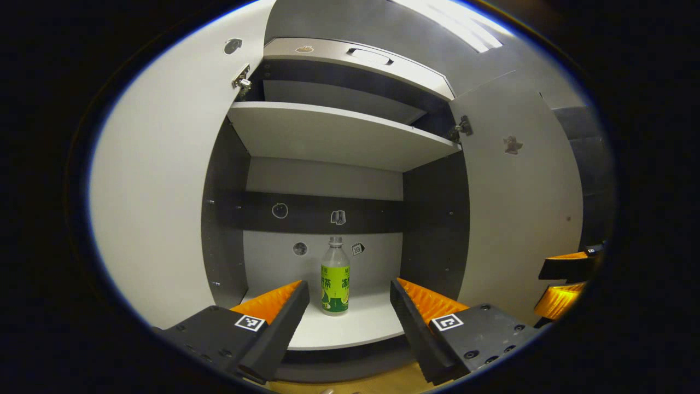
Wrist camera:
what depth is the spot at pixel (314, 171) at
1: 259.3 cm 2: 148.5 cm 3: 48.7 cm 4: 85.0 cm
3
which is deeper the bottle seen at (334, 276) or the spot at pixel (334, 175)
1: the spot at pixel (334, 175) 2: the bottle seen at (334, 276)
1
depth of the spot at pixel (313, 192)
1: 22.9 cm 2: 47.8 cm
2
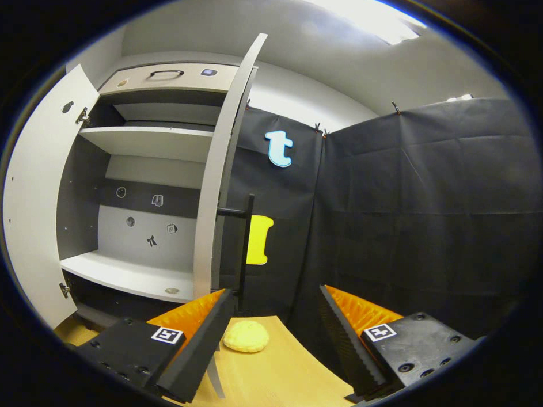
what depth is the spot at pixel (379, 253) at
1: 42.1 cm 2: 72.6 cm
2
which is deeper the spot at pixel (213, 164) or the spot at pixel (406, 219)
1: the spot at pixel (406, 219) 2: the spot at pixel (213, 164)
1
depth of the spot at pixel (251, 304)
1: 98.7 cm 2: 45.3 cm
1
